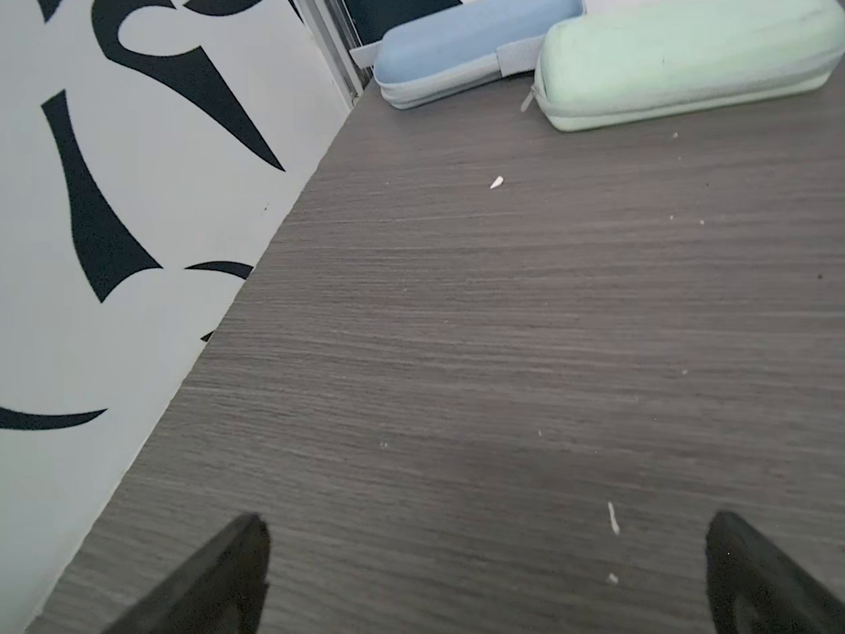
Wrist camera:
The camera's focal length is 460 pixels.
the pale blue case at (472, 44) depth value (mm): 364
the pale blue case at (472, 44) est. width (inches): 2.7
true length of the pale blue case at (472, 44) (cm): 17.6
